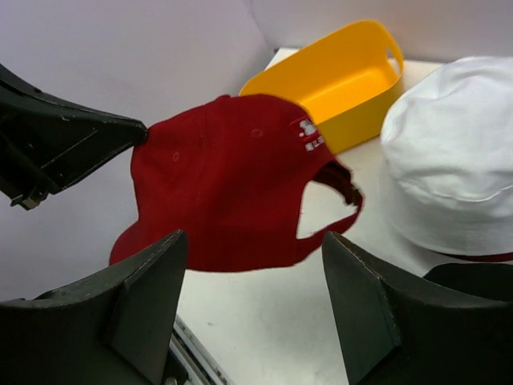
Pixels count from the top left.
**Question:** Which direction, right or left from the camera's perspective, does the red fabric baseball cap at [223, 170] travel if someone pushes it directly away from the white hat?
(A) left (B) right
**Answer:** A

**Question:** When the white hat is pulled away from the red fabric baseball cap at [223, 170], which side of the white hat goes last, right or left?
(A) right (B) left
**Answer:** B

